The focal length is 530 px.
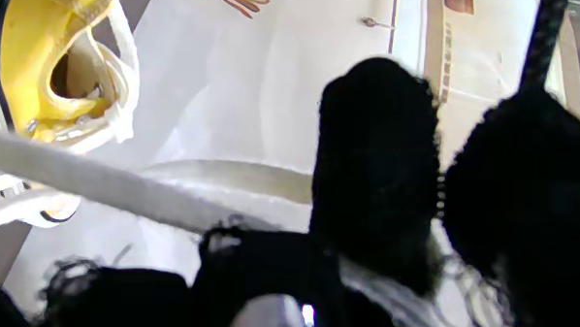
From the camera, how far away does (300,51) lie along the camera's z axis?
0.62 m

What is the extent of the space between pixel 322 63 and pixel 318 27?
4.9 cm

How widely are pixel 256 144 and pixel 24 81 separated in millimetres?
357

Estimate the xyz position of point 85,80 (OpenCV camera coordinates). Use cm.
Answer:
(-9.7, -4.0, 24.2)

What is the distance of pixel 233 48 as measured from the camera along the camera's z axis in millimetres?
587

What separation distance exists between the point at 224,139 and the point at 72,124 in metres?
0.30

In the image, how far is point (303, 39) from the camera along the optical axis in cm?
62.9

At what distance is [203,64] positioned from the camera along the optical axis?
569 millimetres

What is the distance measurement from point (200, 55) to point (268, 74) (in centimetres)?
7.7

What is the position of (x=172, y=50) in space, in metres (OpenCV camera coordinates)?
(-0.128, -0.122, 0.568)

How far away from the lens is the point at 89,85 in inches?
9.62

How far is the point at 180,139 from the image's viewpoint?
0.53m

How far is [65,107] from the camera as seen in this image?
23.2 cm

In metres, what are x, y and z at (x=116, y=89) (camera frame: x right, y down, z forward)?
(-0.086, -0.037, 0.254)

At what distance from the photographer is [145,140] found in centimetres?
51.7

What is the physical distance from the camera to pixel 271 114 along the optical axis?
0.57 m

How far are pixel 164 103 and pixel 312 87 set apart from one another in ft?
0.55
